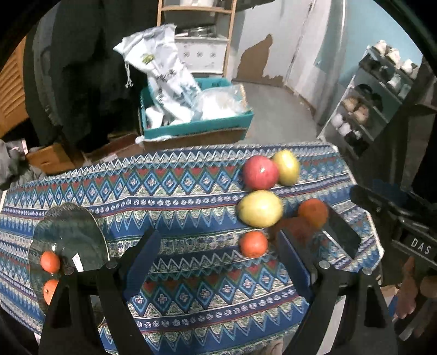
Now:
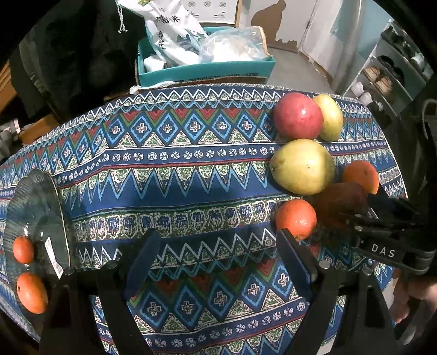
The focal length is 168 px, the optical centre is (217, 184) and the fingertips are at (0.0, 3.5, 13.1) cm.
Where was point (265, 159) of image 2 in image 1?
[235, 204]
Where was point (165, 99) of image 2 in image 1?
[166, 160]
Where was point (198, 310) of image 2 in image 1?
[190, 299]
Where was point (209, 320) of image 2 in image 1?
[198, 308]
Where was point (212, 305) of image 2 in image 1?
[199, 297]
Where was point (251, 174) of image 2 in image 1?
[226, 215]
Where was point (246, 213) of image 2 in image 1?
[221, 240]
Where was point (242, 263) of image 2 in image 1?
[218, 271]
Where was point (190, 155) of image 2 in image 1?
[185, 202]
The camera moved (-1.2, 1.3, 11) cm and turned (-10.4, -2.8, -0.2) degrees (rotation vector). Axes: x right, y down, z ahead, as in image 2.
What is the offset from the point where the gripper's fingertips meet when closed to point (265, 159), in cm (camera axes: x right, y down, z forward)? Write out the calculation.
Match in image 1: (235, 204)
Lens distortion: small
With the camera's turn undone = (235, 204) rotated by (10.4, 2.8, 0.2) degrees = (243, 173)
Parallax in x = 243 − 265 = -22 px
Pixels from centre = 243 − 217 = 26 px
Depth = (focal length × move right − pixels from centre × move ahead) ÷ parallax = (168 × (-1.2) − 26 × 11) ÷ (-22) = (-201.6 − 286) ÷ (-22) = -487.6 ÷ (-22) = 22.2 cm
Right of the camera ≈ 6.6 cm
Down from the camera ≈ -3.4 cm
Offset = (right, down, depth) − fingertips = (6.6, -3.4, 22.2) − (0.0, 3.5, 13.1) = (6.6, -6.9, 9.1) cm
Would closing now pinch that exact spot? no
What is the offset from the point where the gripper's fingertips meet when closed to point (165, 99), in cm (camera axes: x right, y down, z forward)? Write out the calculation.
Match in image 1: (166, 160)
Lens distortion: too large to triangulate
Depth ≈ 20.8 cm
Right of the camera ≈ -7.4 cm
Down from the camera ≈ -12.0 cm
Offset = (right, down, depth) − fingertips = (-7.4, -12.0, 20.8) − (0.0, 3.5, 13.1) = (-7.4, -15.5, 7.7) cm
Would closing now pinch that exact spot? no
